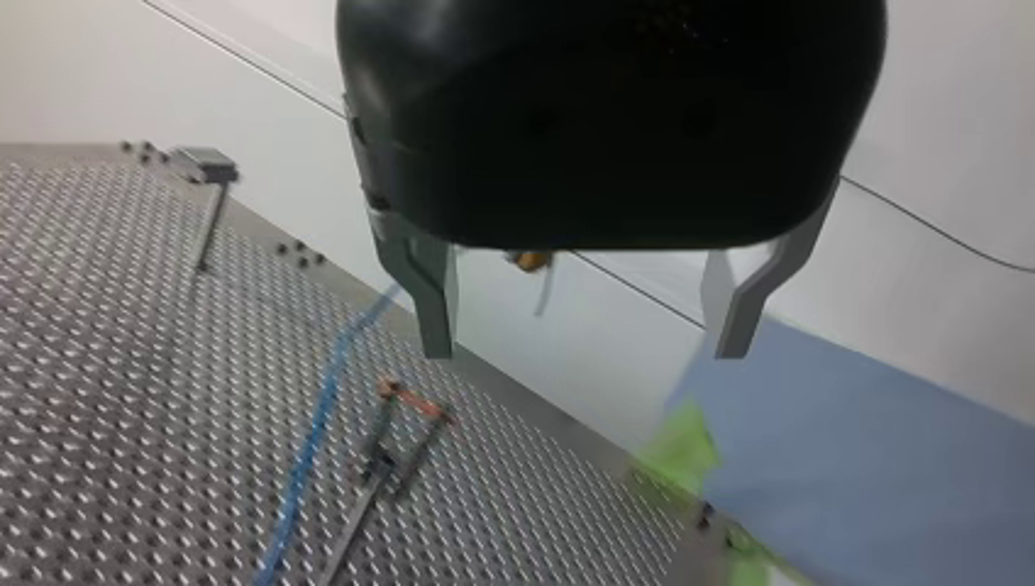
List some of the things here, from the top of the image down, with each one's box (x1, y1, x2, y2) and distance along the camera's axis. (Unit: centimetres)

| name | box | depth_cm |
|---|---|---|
| grey metal bracket | [168, 146, 239, 271] | 62.8 |
| metal clamp | [320, 381, 454, 586] | 37.2 |

